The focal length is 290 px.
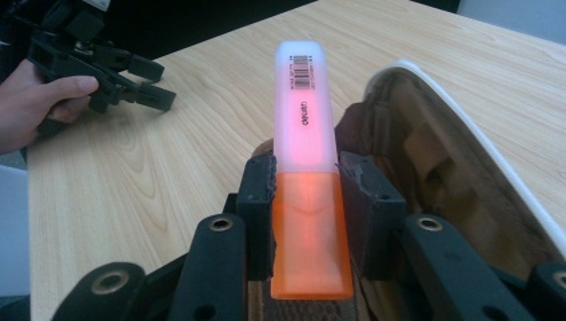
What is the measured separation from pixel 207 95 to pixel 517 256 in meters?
0.34

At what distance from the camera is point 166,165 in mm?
284

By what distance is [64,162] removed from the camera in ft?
0.99

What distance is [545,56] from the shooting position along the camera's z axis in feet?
1.13

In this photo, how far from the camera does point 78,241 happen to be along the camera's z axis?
23.4 centimetres

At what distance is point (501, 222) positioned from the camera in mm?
102

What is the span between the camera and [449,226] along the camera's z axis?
0.07m

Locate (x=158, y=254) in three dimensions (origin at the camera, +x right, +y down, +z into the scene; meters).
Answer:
(-0.094, 0.072, 0.219)

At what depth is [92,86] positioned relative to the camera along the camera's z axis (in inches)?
10.82

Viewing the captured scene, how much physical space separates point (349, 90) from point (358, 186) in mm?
275

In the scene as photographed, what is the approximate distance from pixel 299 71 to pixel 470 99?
0.24 m

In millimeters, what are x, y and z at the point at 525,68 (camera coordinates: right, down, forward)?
(280, -105, 332)

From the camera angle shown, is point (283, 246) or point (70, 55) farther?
point (70, 55)

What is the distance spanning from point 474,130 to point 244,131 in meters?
0.23

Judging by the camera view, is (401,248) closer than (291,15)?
Yes

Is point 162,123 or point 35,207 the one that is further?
point 162,123

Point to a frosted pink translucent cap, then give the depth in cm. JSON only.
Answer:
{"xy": [306, 154], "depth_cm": 10.7}

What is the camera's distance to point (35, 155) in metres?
0.31
